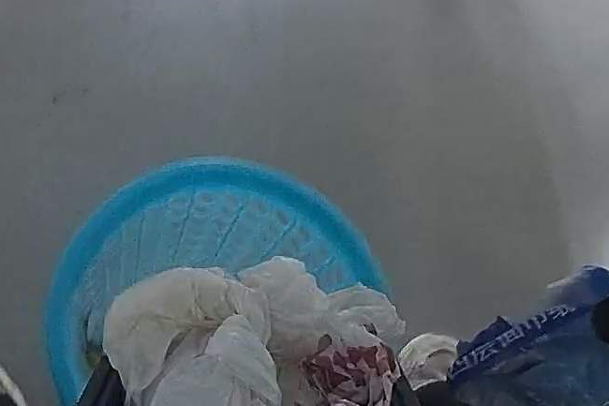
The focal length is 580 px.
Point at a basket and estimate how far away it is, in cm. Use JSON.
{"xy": [225, 214], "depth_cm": 50.6}
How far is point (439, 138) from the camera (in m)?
0.879
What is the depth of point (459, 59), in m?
0.969
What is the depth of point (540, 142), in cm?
95.5
